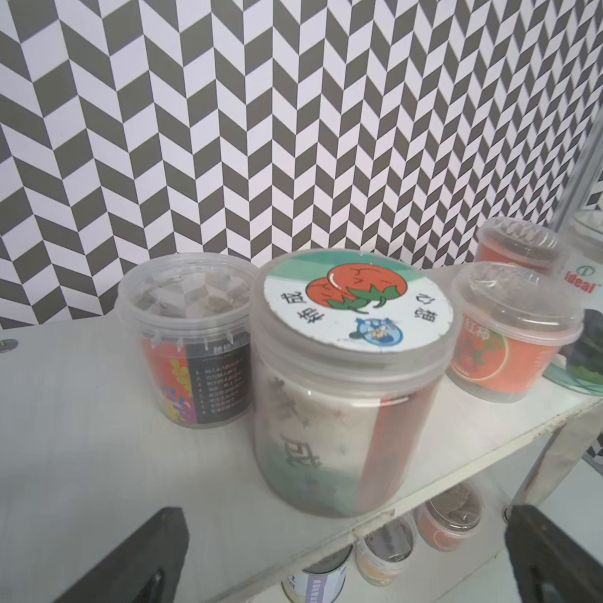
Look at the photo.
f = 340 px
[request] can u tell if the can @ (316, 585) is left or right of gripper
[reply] Left.
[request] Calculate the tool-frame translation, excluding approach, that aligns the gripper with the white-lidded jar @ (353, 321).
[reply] Right by 0.8 centimetres, up by 3.3 centimetres.
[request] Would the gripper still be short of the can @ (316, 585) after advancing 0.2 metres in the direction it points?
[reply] No.
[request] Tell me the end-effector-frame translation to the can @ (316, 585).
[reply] Left by 1.5 centimetres, down by 28.0 centimetres, forward by 12.7 centimetres.
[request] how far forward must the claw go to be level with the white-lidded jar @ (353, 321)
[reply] Around 4.7 centimetres.
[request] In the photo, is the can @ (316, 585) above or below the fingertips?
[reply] Below.
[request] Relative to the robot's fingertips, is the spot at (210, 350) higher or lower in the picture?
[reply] Higher.
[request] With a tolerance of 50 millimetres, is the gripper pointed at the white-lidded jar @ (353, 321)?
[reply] Yes.
